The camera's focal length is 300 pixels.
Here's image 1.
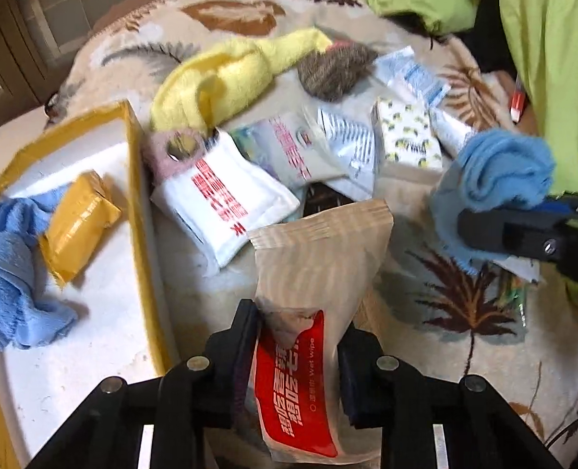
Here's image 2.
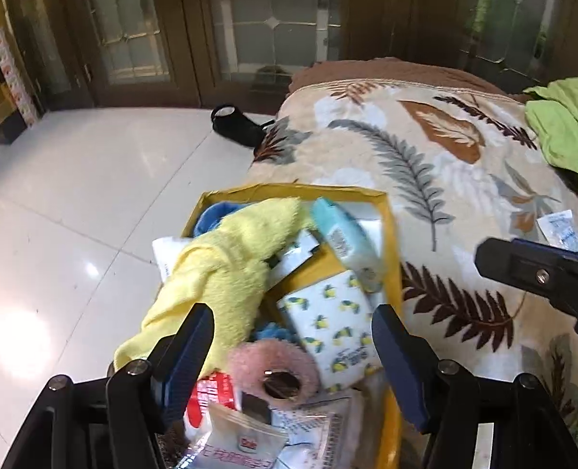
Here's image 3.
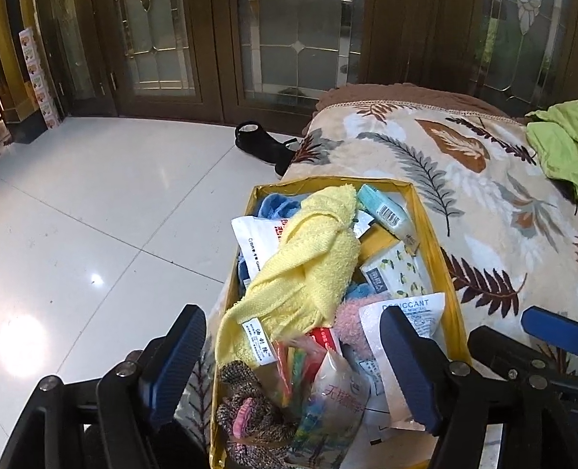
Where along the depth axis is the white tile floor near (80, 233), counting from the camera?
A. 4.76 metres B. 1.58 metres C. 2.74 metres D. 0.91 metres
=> D.
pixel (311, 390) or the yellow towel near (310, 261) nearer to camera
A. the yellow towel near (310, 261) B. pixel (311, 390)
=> B.
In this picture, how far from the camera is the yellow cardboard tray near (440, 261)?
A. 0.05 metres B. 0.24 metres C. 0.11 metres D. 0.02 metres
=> B.
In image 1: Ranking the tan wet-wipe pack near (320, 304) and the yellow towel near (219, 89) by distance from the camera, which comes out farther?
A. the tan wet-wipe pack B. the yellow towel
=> B.
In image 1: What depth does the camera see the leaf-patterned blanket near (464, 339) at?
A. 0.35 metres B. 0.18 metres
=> B.
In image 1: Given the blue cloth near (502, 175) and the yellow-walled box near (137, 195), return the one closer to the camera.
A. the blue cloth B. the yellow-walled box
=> A.
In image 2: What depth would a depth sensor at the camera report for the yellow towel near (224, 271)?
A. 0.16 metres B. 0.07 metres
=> A.
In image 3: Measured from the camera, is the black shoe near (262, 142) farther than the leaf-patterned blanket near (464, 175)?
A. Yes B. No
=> A.
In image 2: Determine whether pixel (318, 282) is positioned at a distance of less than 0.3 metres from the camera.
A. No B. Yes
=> B.
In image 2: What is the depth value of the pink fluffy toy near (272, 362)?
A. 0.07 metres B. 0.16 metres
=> B.
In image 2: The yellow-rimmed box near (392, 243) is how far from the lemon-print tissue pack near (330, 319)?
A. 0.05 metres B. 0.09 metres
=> B.
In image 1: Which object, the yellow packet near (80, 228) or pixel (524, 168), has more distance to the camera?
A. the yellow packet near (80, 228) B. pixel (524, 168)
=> A.
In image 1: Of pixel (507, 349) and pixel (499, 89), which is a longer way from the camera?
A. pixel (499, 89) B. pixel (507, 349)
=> A.
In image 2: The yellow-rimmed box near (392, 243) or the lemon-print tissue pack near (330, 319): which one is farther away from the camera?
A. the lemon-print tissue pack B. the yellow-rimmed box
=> B.
